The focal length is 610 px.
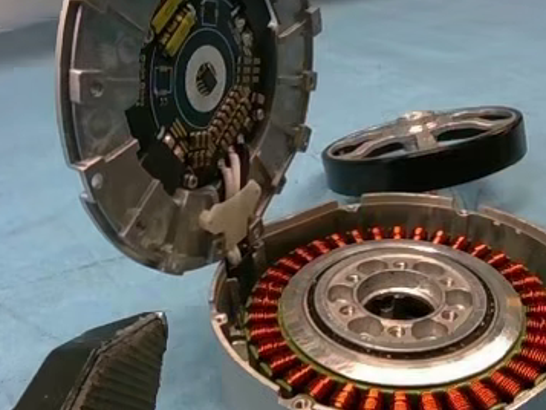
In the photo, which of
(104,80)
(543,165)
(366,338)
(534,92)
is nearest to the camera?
(104,80)

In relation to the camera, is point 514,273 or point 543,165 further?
point 543,165

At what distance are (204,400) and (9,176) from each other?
0.605ft

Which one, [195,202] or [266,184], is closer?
[195,202]

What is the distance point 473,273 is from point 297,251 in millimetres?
50

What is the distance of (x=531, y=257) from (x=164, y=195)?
0.333 feet

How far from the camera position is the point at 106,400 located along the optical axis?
79 millimetres

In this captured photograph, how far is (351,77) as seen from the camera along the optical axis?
1.322ft

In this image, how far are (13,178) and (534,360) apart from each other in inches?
9.89

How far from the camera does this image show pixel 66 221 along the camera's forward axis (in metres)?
0.256

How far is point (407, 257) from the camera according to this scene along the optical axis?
168mm

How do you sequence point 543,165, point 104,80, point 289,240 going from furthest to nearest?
point 543,165 > point 289,240 > point 104,80

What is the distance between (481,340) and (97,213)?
8.9 centimetres

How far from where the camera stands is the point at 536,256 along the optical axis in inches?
6.44

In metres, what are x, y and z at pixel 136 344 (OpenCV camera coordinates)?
(-0.021, 0.021, 0.092)

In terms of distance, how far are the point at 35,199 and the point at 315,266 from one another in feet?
0.526

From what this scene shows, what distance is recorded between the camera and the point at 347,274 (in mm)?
162

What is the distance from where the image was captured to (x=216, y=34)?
151 millimetres

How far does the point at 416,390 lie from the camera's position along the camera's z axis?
12.7 centimetres

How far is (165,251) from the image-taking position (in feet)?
0.464

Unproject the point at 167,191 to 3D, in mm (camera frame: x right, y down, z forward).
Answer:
(-24, -3, 144)

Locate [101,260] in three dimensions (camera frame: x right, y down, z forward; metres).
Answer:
(-0.063, 0.021, 0.228)

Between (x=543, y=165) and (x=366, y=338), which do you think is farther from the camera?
(x=543, y=165)
